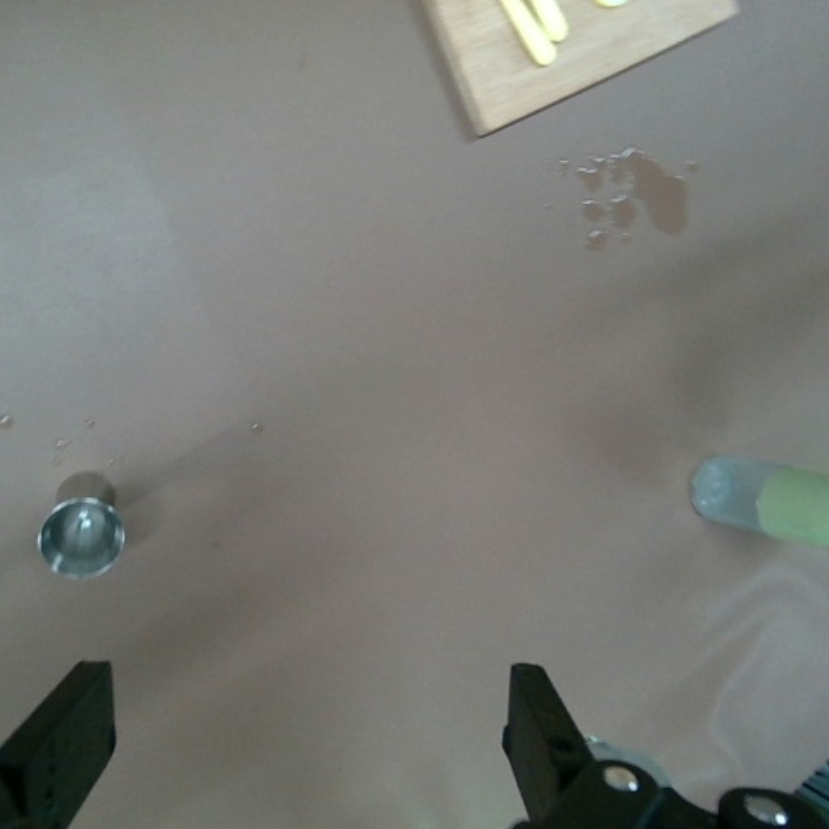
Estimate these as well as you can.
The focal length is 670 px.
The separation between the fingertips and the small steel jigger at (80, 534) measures 14.4 inches.
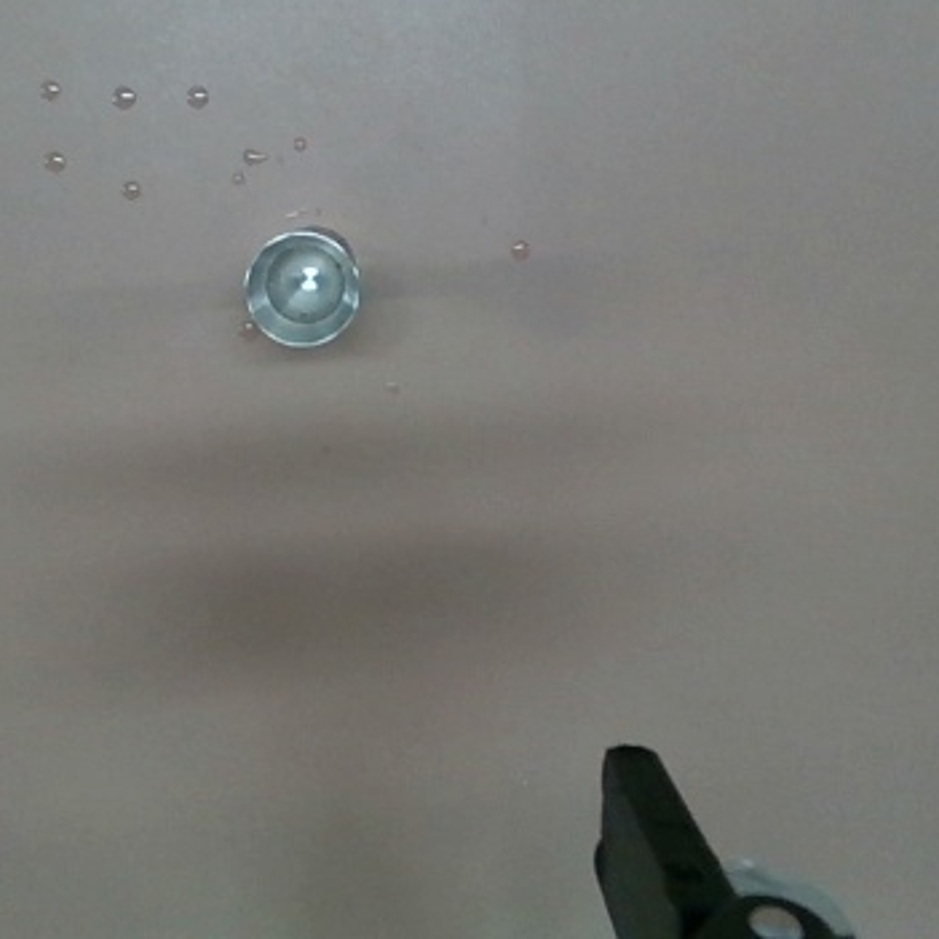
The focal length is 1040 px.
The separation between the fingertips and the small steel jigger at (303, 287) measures 11.4 inches.
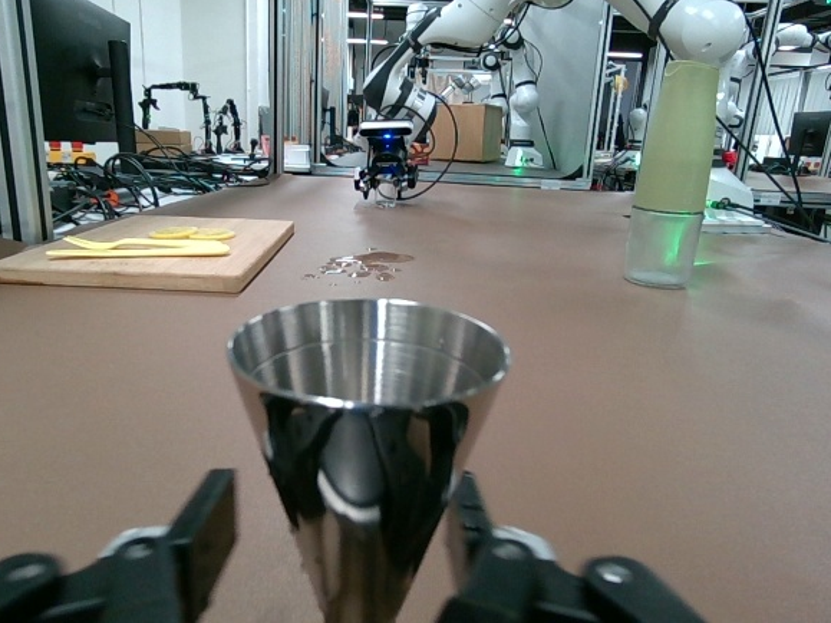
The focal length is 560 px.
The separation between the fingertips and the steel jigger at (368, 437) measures 3.7 inches.
